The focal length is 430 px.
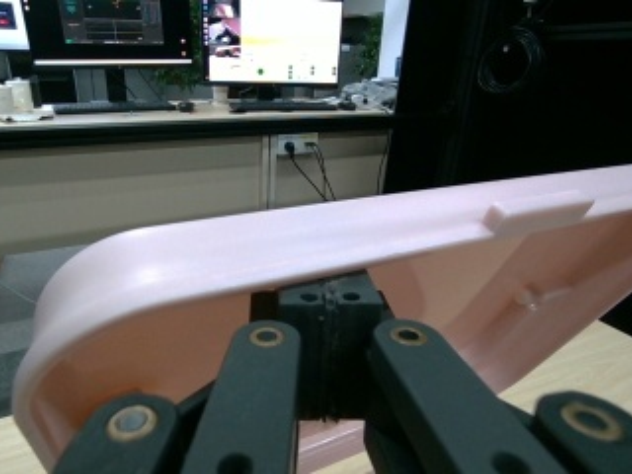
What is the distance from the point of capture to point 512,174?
1.304 metres

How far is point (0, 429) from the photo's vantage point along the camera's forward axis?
1.171 feet

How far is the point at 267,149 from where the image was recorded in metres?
1.559

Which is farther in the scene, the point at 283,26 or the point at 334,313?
the point at 283,26

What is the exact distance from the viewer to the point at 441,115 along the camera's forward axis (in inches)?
53.03

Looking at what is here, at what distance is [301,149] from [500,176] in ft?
2.252

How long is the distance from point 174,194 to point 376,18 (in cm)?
248.8

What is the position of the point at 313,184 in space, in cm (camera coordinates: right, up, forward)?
(-1.5, 20.6, 170.0)

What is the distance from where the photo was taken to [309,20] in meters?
1.740

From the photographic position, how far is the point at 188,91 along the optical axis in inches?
89.66

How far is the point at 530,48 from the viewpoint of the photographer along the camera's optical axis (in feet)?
3.709

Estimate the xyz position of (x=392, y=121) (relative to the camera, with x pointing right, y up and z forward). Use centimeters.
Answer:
(22.1, 34.2, 129.2)

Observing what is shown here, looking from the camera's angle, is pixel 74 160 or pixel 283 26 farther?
pixel 283 26

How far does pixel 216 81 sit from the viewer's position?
167.7 centimetres

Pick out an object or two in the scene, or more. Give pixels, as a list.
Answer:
- lid (273, 267)

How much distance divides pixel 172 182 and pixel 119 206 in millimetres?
197

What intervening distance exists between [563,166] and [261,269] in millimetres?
1293

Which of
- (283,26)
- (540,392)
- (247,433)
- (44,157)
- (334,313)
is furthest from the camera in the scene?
(283,26)
